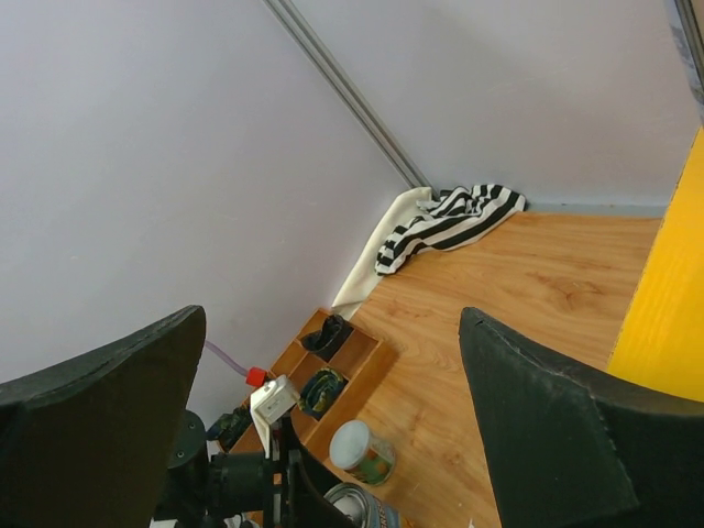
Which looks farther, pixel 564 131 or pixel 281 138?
pixel 281 138

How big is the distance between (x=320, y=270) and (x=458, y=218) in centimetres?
31.5

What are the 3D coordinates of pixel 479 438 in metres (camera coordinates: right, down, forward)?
(0.167, 0.227, 0.546)

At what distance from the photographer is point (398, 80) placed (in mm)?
788

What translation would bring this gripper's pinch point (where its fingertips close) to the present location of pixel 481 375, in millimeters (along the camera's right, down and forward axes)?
(46, 14, -22)

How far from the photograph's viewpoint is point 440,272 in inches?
32.75

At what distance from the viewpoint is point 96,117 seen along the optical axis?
0.704m

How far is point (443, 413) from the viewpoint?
1.992 feet

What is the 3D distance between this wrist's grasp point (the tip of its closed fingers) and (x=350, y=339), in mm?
662

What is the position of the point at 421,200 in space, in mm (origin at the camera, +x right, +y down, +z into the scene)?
(169, -140, 994)

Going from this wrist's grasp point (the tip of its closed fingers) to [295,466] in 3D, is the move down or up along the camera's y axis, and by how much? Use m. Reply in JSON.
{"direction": "down", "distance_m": 0.171}

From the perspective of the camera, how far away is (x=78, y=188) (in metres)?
0.707

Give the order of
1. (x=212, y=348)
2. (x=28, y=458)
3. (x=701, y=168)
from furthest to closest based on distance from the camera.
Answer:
(x=212, y=348), (x=701, y=168), (x=28, y=458)

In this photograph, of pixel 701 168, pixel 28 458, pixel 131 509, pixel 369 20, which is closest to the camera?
pixel 28 458

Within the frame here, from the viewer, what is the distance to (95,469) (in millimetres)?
86

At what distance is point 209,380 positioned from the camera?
2.823ft

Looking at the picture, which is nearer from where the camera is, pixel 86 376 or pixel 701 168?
pixel 86 376

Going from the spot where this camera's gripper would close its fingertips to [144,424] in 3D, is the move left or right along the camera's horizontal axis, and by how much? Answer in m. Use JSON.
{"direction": "left", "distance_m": 0.045}

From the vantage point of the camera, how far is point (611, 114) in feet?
1.821

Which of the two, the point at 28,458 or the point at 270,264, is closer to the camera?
the point at 28,458

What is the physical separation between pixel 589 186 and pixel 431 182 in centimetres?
38.4

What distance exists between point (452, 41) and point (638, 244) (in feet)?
1.292

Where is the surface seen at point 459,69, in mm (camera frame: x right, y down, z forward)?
(174, -301, 670)

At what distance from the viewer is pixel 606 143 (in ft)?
1.949

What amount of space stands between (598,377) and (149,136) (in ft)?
2.661

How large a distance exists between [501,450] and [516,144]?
69.7 cm

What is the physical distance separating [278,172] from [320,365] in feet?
1.294
